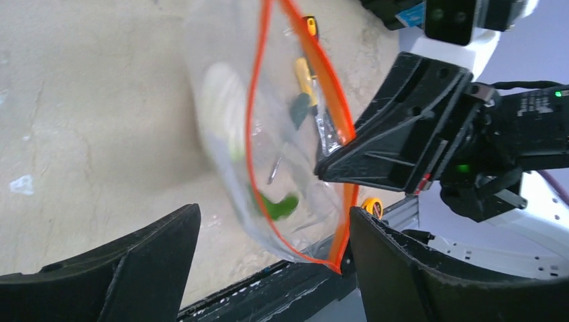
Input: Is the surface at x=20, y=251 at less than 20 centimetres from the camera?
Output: No
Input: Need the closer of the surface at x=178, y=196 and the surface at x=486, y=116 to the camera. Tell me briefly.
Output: That's the surface at x=486, y=116.
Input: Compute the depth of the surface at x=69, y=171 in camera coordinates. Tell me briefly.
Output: 27.5 centimetres, roughly.
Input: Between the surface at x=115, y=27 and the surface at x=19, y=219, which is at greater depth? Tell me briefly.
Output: The surface at x=115, y=27 is farther.
